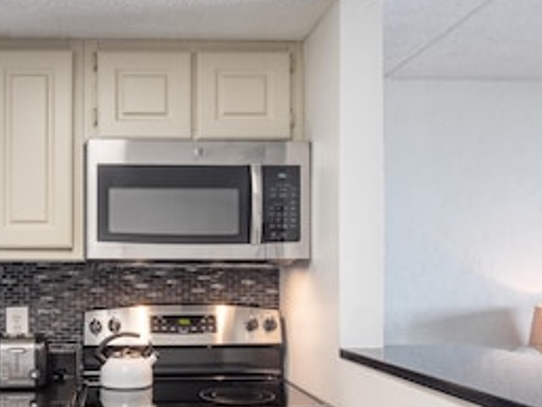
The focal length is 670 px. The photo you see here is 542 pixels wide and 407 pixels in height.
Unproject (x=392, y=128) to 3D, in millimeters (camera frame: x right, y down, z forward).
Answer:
(570, -353, 3590)

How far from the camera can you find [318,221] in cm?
237

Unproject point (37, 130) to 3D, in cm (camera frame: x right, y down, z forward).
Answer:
(-83, -26, 232)

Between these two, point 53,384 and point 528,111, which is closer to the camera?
point 53,384

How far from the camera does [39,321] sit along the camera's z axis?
2520 millimetres

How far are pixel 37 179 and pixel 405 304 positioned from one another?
1977 millimetres

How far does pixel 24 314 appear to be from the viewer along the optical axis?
2499 millimetres

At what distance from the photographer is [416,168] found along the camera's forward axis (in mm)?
3583

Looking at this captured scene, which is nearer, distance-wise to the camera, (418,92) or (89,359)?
(89,359)

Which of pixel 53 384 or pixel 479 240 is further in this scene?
pixel 479 240

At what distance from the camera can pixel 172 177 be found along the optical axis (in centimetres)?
236

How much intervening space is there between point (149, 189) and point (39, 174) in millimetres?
395

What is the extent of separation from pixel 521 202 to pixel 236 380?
6.14 ft

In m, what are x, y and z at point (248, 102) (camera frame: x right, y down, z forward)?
(-0.09, -0.35, 2.51)

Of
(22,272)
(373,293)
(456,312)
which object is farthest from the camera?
(456,312)

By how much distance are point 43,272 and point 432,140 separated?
6.76ft

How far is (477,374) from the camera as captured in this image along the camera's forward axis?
1531 millimetres

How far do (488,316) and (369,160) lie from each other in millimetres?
1721

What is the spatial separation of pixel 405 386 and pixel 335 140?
0.86 meters

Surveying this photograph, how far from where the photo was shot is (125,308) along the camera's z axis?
254 centimetres

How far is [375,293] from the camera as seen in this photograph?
7.05ft

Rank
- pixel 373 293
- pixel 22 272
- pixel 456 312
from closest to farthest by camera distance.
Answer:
pixel 373 293
pixel 22 272
pixel 456 312

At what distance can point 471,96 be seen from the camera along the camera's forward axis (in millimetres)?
3686
